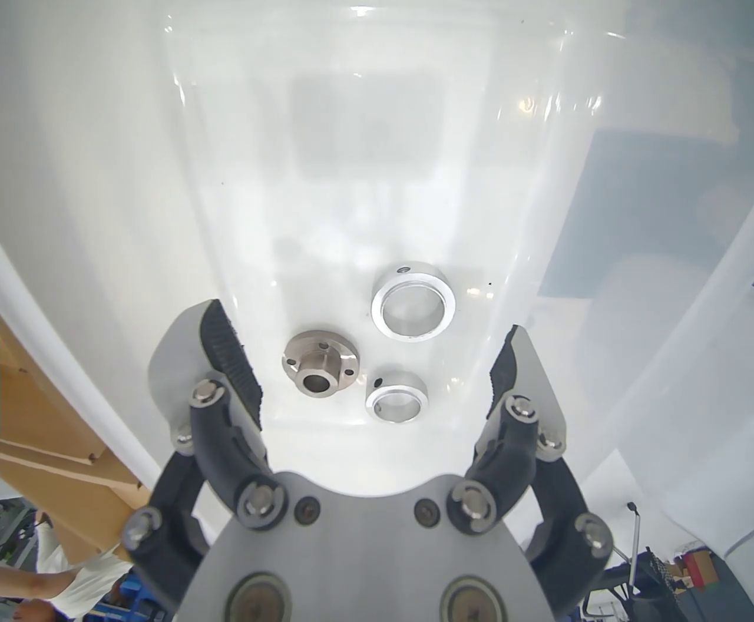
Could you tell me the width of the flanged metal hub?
4.6 centimeters.
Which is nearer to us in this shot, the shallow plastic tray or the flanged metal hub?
The shallow plastic tray.
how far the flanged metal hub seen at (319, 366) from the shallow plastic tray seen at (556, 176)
16.7 centimeters.
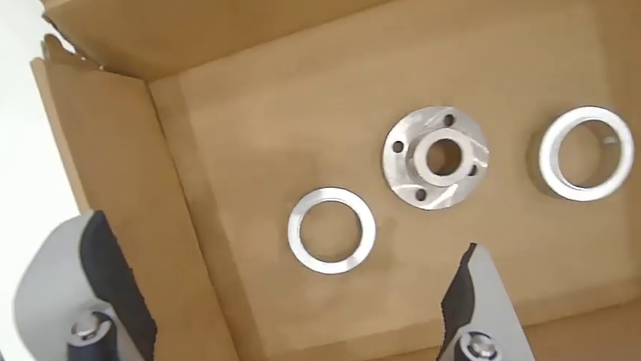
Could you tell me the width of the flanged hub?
5.6 centimeters.
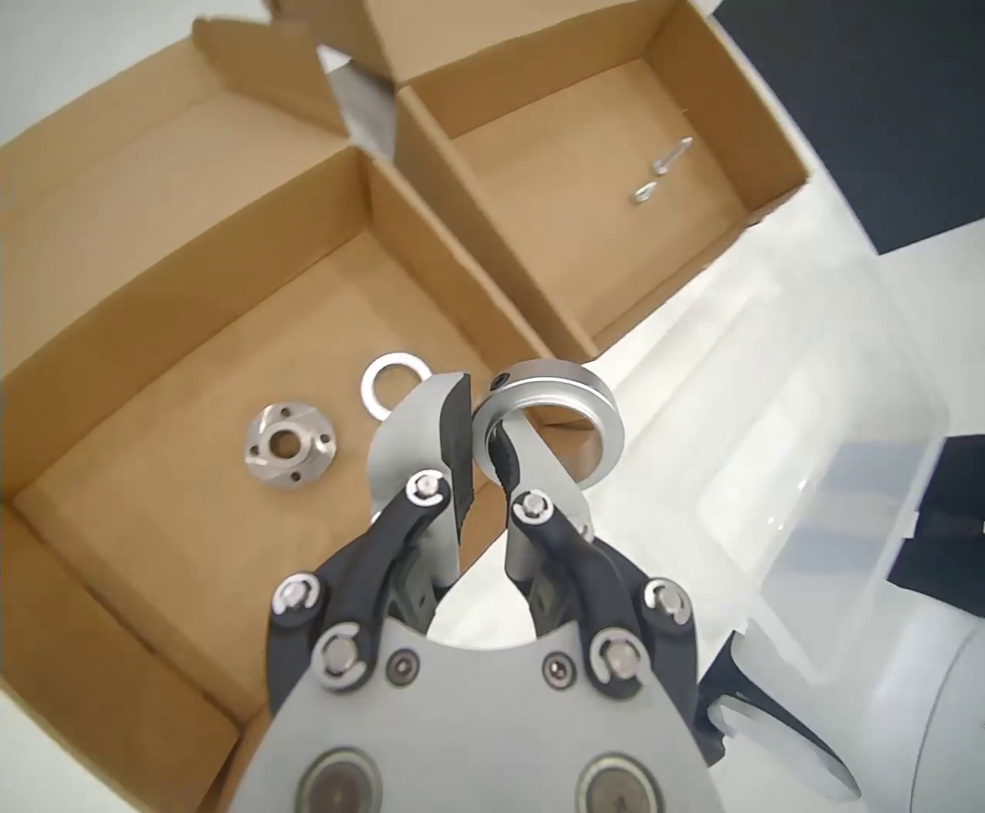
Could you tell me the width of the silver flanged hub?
5.6 centimeters.
